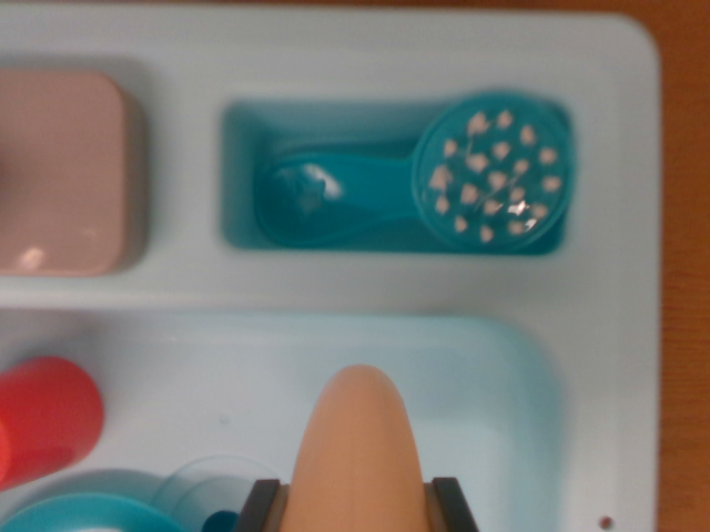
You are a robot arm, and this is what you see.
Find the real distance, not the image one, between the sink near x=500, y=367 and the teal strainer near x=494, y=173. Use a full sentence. The distance from the sink near x=500, y=367 to the teal strainer near x=494, y=173 is 9.0 cm.
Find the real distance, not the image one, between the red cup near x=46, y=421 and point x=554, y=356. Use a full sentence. The distance from the red cup near x=46, y=421 to point x=554, y=356 is 15.2 cm.
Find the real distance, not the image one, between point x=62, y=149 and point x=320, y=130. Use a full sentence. The distance from point x=62, y=149 to point x=320, y=130 is 7.1 cm.
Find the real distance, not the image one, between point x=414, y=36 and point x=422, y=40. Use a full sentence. The distance from point x=414, y=36 to point x=422, y=40 is 0.2 cm.
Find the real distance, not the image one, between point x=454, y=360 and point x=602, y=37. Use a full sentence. The distance from point x=454, y=360 to point x=602, y=37 is 11.6 cm.
